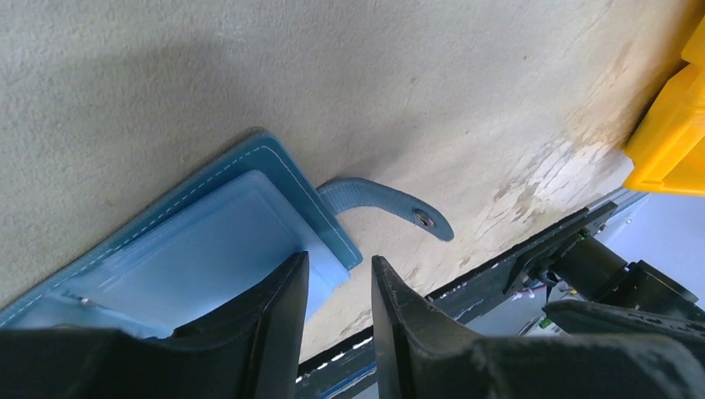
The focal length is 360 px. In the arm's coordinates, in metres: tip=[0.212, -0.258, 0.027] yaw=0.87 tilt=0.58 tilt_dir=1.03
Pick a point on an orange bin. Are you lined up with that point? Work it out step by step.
Orange bin: at (664, 150)
Going straight down, the gripper lands at: (331, 251)
Offset right in the picture ~ 0.301 m
Offset up in the picture ~ -0.045 m (measured parallel to the ground, though from here the point appears above the landing spot)
Picture right, in the arm's axes = (cos(yaw), sin(yaw)) = (cos(0.87), sin(0.87)) = (0.645, 0.764)
Picture up, in the arm's axes = (-sin(yaw), cos(yaw)) = (-0.764, 0.645)
Move = offset right * picture right + offset up * picture up = 0.301 * (0.645, 0.764) + (-0.045) * (-0.764, 0.645) = (0.229, 0.201) m
Target = tip + move = (0.212, -0.258) + (0.229, 0.201) = (0.441, -0.057) m
Length of the move = sqrt(0.229**2 + 0.201**2) = 0.305 m
Lined up (within 0.02 m)? 0.305 >= 0.02, so no
